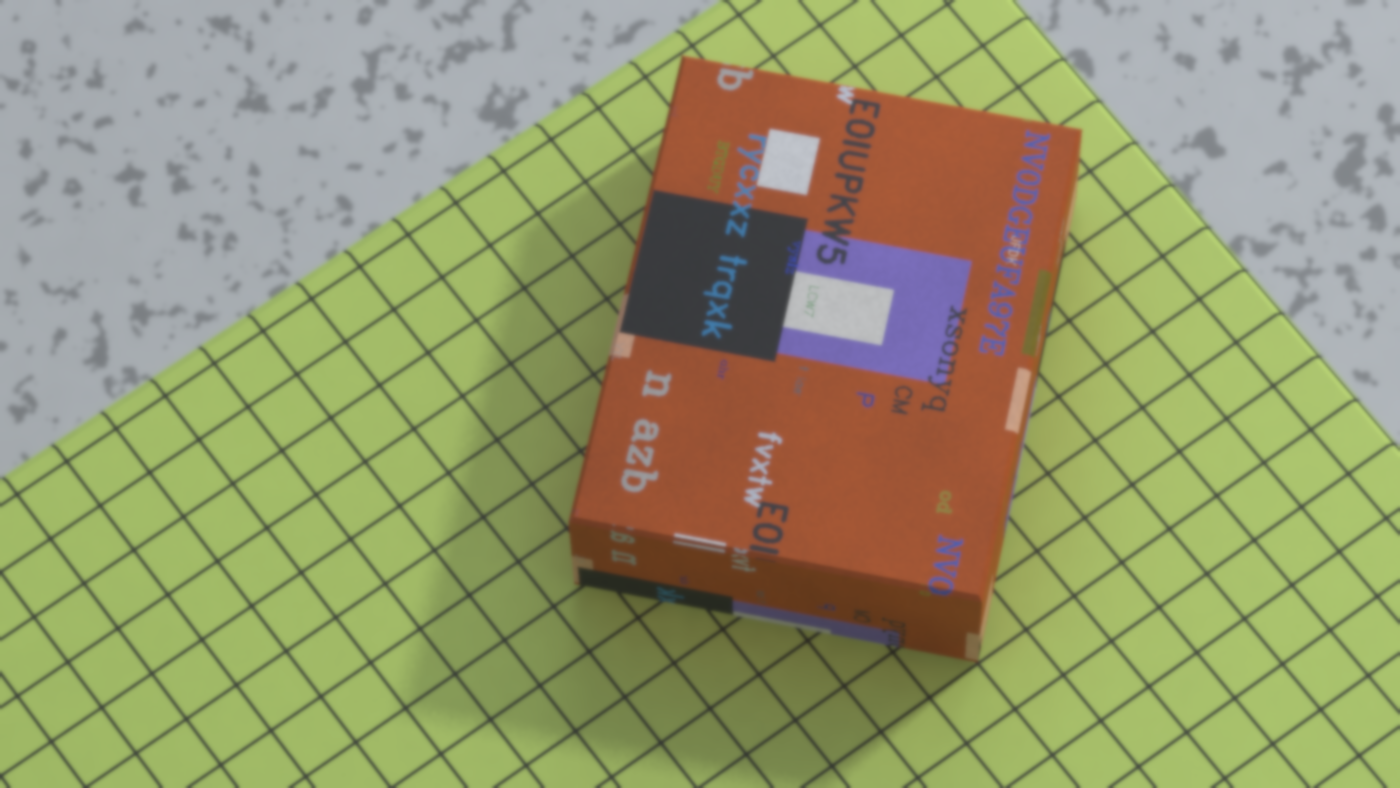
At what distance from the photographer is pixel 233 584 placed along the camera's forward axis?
983mm

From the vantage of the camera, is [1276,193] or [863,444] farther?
[1276,193]

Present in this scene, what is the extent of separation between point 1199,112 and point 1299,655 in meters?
0.813

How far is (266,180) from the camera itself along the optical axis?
5.816 feet

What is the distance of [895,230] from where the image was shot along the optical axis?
976 mm

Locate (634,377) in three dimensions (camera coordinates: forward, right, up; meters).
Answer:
(0.966, -0.010, 0.003)

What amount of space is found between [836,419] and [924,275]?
29mm

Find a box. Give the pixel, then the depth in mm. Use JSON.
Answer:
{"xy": [826, 358], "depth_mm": 967}

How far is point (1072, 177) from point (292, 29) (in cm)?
83.5

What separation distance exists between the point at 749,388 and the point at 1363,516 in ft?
0.340

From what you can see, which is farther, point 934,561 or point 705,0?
point 705,0

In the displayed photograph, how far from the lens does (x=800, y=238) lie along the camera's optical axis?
97.6cm

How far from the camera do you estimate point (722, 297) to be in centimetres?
97.2

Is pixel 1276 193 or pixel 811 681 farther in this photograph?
pixel 1276 193

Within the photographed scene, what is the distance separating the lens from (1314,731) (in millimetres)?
969

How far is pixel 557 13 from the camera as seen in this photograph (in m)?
1.793

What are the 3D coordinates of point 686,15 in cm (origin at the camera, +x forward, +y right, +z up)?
(179.2, -0.4, 11.2)

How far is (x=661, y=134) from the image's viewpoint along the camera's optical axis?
101.4 centimetres
